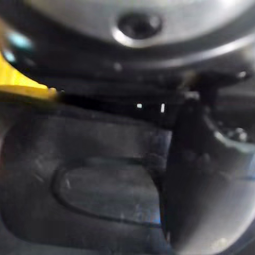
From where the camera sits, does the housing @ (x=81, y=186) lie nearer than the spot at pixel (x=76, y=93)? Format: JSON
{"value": false}

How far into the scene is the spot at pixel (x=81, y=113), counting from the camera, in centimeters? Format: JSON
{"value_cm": 9.5}

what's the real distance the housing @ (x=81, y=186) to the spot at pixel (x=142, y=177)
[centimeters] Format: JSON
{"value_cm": 4.2}

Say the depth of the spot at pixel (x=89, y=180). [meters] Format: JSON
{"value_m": 0.106}

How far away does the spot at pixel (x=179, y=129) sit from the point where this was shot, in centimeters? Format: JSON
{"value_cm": 6.1}

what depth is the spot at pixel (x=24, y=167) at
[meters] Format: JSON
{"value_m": 0.113}

